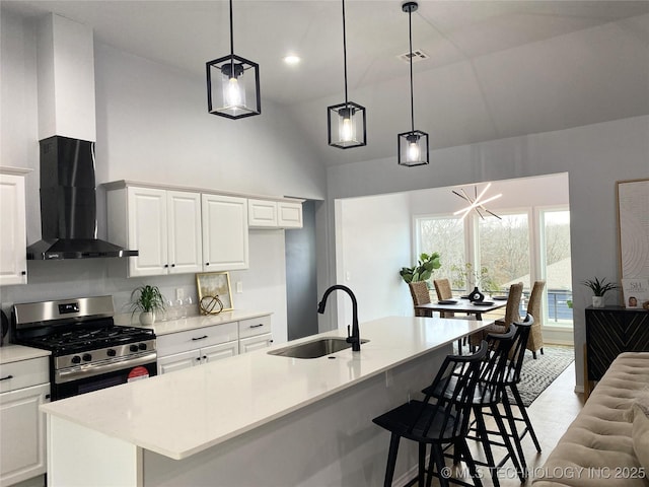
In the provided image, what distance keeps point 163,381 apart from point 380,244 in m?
6.36

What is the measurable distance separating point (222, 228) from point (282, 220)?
3.00 ft

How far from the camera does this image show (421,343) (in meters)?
3.03

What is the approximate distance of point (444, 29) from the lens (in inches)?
156

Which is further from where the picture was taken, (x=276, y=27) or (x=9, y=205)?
(x=276, y=27)

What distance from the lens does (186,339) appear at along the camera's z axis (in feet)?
13.3

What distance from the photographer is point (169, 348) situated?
12.9 feet

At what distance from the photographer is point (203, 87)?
198 inches

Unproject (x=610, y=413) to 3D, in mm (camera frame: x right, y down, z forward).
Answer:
(1210, 717, 2049)

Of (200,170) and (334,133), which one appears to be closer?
(200,170)

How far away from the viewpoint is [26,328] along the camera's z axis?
3.54m

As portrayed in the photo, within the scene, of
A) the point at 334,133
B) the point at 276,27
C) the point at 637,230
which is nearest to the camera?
the point at 276,27

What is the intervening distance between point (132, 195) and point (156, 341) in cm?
119

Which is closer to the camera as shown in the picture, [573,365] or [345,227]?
[573,365]

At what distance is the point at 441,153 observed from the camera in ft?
19.1

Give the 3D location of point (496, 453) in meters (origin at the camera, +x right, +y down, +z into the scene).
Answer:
(1.21, 1.48, 3.42)

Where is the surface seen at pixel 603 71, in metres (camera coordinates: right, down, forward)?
(2.50, -1.54, 4.35)

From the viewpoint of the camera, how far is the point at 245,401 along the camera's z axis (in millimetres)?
1965

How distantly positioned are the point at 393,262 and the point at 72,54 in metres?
6.34

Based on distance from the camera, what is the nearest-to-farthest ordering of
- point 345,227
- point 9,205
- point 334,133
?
point 9,205, point 334,133, point 345,227

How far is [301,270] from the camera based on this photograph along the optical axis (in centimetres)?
660

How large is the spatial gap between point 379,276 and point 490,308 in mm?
2551

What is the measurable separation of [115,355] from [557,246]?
22.1 feet
